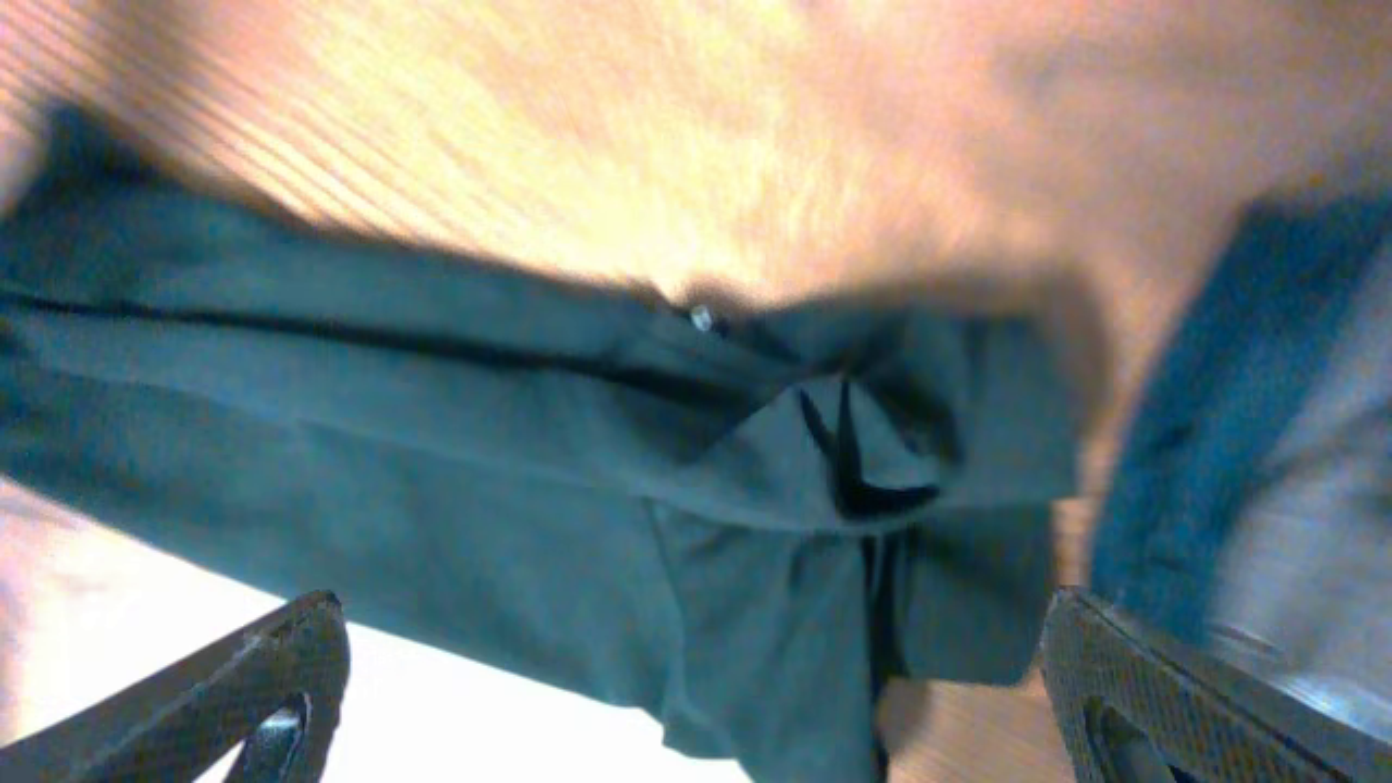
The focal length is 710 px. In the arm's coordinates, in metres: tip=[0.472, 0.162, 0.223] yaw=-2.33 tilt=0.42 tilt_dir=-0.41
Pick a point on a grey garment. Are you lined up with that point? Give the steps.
Grey garment: pixel (1297, 616)
Going straight down, the gripper lands at: (757, 479)
Offset right in the image: about 0.161 m
Offset up in the image: about -0.036 m
Image right, in the arm's axes = (cos(yaw), sin(yaw)) = (cos(-2.33), sin(-2.33)) = (-0.688, -0.725)
Image up, in the arm's axes = (-sin(yaw), cos(yaw)) = (0.725, -0.688)
Move = offset right * image right + offset up * image up = 0.161 * (-0.688, -0.725) + (-0.036) * (0.725, -0.688) = (-0.137, -0.092) m
Target = tip + move = (0.472, 0.162) + (-0.137, -0.092) = (0.335, 0.070) m
Length of the move = sqrt((-0.137)^2 + (-0.092)^2) = 0.165 m
Lined up (within 0.02 m)? 0.165 >= 0.02, so no
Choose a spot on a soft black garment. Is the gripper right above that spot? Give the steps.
Soft black garment: pixel (514, 490)
Going straight down, the gripper lands at: (757, 479)
Offset right in the image: about -0.123 m
Offset up in the image: about -0.023 m
Image right, in the arm's axes = (cos(yaw), sin(yaw)) = (cos(-2.33), sin(-2.33)) = (-0.688, -0.725)
Image up, in the arm's axes = (-sin(yaw), cos(yaw)) = (0.725, -0.688)
Move = offset right * image right + offset up * image up = -0.123 * (-0.688, -0.725) + (-0.023) * (0.725, -0.688) = (0.068, 0.105) m
Target = tip + move = (0.472, 0.162) + (0.068, 0.105) = (0.540, 0.267) m
Length of the move = sqrt(0.068^2 + 0.105^2) = 0.125 m
Lined up (within 0.02 m)? 0.125 >= 0.02, so no
